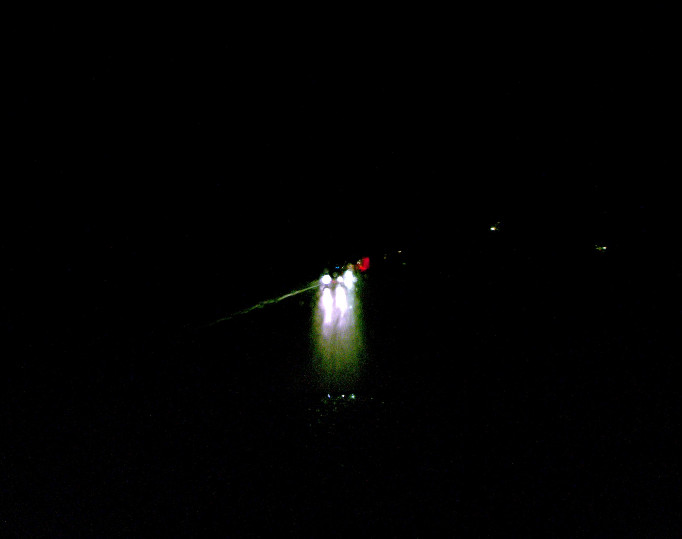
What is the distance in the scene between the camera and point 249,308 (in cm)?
1158

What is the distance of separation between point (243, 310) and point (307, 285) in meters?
16.0

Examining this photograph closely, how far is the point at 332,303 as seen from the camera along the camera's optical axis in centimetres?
1269

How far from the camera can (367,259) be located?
79.9m

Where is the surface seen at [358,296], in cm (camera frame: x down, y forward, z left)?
(152, 1490, -99)

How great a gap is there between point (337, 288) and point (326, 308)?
12.0m

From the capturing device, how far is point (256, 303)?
44.3 ft

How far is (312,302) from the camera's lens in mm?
13167

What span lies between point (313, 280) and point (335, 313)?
25762 millimetres

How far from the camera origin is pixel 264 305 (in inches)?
476

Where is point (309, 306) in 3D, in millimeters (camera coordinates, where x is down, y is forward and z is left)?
(1698, 11845, 1617)

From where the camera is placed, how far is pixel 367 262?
3145 inches

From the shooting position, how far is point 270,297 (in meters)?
16.6

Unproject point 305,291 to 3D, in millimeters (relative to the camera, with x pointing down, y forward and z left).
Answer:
(1648, 20614, 3192)

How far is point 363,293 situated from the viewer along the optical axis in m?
16.4
